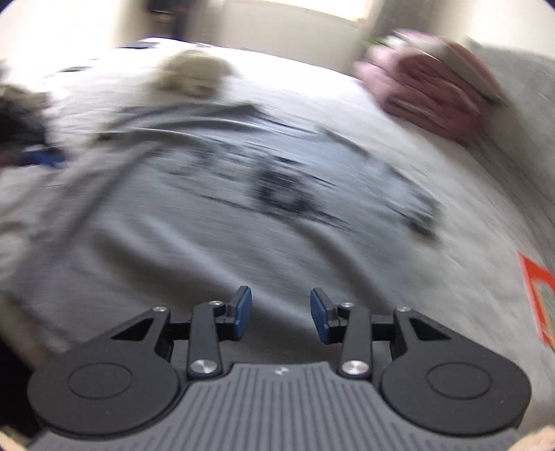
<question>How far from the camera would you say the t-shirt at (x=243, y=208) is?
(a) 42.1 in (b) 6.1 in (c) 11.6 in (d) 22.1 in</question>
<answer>c</answer>
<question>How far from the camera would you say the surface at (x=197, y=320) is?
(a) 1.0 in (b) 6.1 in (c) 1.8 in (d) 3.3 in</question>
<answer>d</answer>
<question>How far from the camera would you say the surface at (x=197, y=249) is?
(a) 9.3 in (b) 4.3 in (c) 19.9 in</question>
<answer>a</answer>
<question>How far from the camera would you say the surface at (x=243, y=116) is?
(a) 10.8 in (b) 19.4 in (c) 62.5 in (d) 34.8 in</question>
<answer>b</answer>
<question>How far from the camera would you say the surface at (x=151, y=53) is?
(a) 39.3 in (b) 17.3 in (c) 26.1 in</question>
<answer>a</answer>
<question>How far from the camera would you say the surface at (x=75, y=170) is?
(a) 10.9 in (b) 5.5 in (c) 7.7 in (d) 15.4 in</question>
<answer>a</answer>
